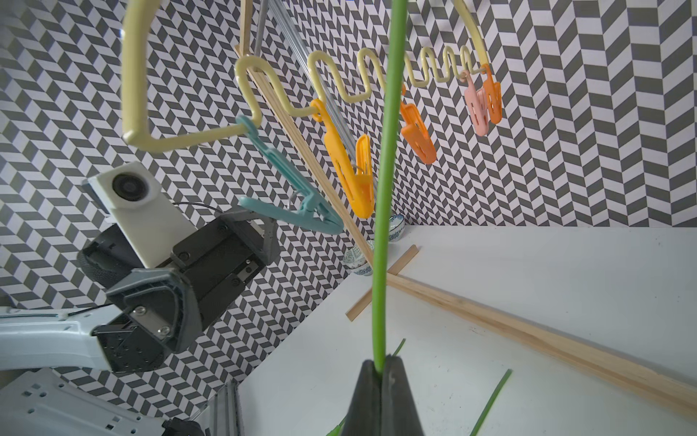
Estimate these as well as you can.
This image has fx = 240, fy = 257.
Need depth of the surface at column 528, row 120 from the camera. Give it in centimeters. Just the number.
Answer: 44.1
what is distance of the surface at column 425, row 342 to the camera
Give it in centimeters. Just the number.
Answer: 44.0
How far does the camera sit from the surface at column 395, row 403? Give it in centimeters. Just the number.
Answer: 7.0
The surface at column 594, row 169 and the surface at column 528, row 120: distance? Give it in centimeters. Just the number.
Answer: 13.1
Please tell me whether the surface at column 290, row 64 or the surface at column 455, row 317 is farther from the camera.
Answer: surface at column 290, row 64
